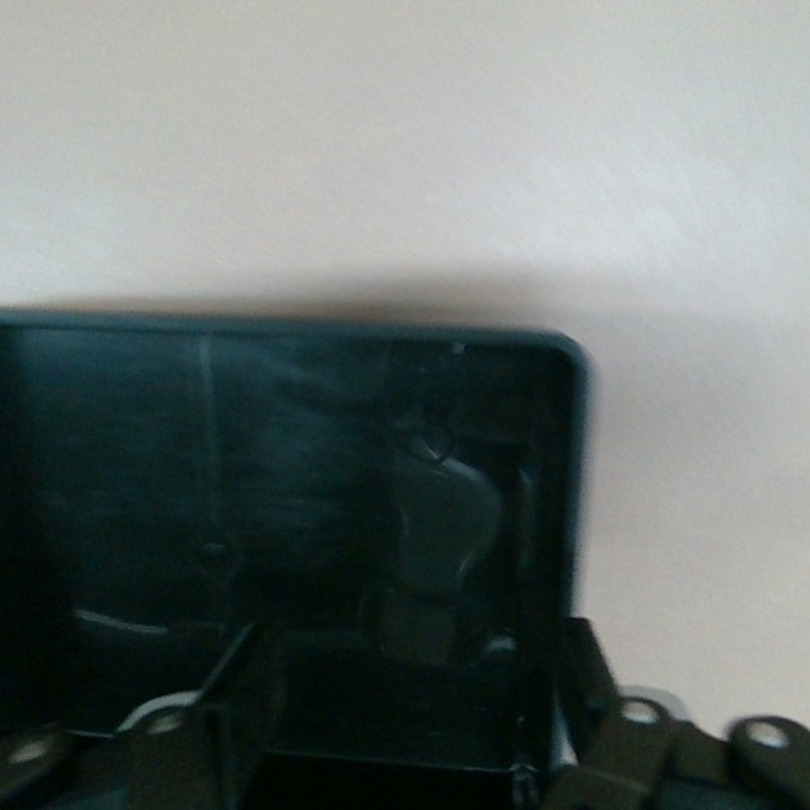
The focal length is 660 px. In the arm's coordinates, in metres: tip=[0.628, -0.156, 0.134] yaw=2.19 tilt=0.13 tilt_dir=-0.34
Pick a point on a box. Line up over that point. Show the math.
Box: at (255, 490)
Going straight down, the gripper lands at: (462, 500)
Error right in the image ≈ -0.090 m
Error up in the image ≈ 0.004 m
Image right, in the arm's axes = (cos(yaw), sin(yaw)) = (cos(2.19), sin(2.19)) = (-0.580, 0.814)
Image up, in the arm's axes = (-sin(yaw), cos(yaw)) = (-0.814, -0.580)
Move = error right × image right + error up × image up = -0.090 × (-0.580, 0.814) + 0.004 × (-0.814, -0.580) = (0.049, -0.076) m
Target = tip + move = (0.628, -0.156) + (0.049, -0.076) = (0.677, -0.232) m
Length of the move = √(0.049² + (-0.076)²) = 0.090 m
Lined up before moving (within 0.02 m)? 0.090 ≥ 0.02, so no
